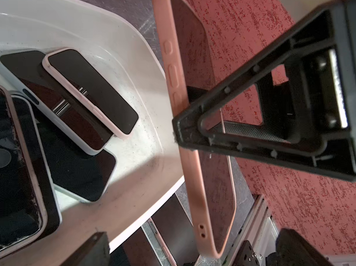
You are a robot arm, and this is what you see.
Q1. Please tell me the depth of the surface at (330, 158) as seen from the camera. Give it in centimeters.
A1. It's about 8.0 cm away.

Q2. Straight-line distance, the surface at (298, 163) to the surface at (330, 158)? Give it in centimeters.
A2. Around 1.3 cm, point to point.

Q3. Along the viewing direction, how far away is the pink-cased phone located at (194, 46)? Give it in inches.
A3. I'd say 5.2 in.

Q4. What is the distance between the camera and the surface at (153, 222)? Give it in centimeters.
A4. That's 31.8 cm.

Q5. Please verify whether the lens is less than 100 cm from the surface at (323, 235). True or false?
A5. true

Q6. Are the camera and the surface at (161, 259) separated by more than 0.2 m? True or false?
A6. true

